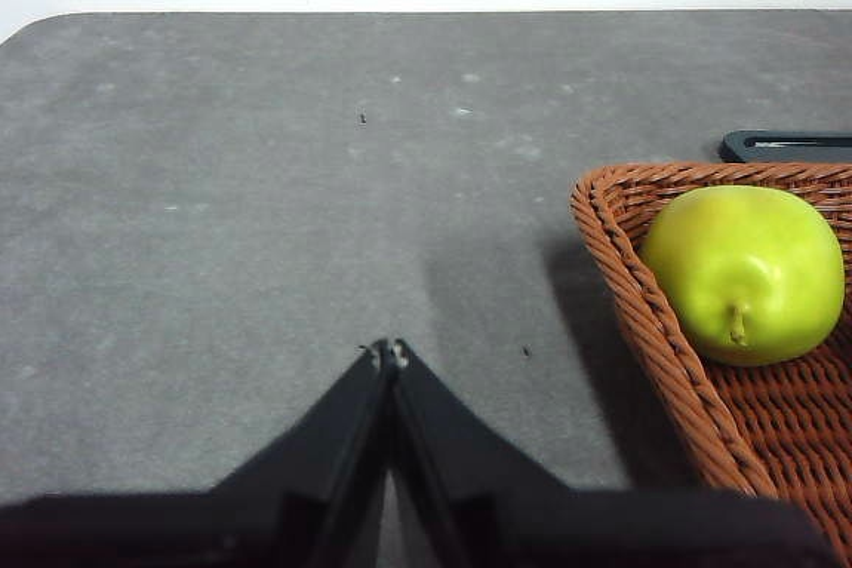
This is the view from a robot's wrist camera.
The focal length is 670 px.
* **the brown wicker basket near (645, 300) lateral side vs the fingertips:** Right
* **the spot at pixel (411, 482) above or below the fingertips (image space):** Below
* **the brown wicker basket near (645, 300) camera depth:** 23 centimeters
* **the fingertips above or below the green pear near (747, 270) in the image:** Below
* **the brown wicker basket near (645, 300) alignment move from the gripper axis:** Right 9 centimeters and down 3 centimeters
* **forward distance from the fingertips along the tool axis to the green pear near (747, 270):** 10 centimeters
